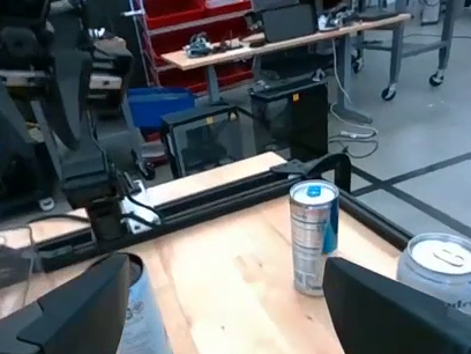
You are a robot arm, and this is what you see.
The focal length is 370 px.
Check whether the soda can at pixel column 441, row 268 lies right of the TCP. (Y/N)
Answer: Y.
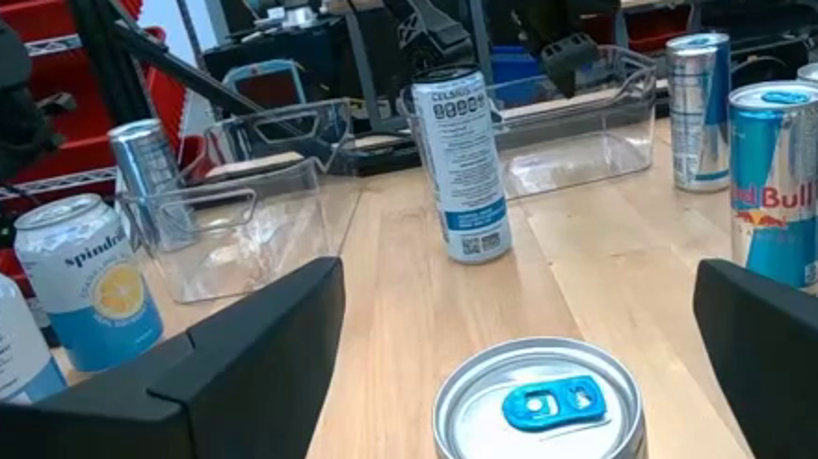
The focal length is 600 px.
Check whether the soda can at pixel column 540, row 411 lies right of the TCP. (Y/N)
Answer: Y.
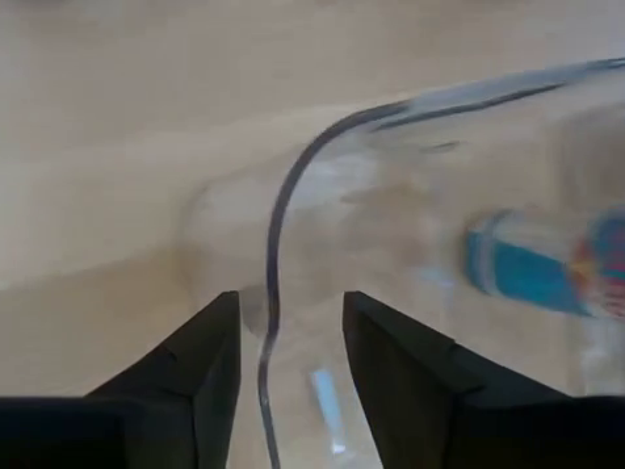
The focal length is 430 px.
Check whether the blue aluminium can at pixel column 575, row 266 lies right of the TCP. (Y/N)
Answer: Y.
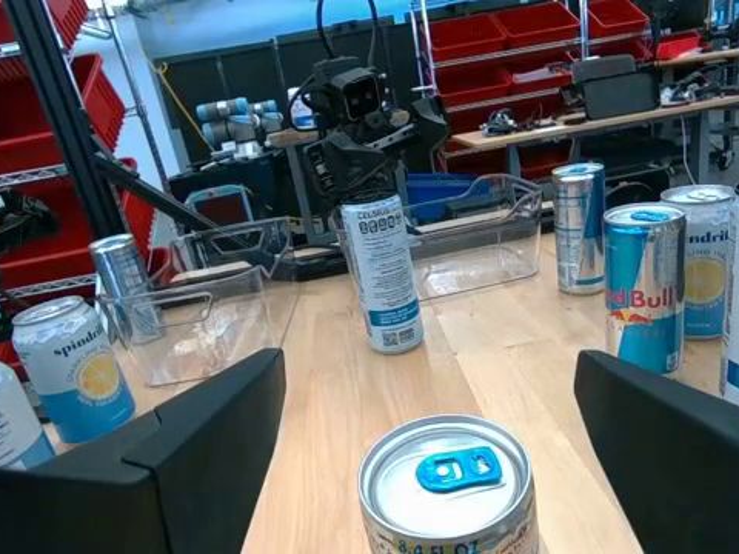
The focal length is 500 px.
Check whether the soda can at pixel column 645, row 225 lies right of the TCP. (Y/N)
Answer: Y.
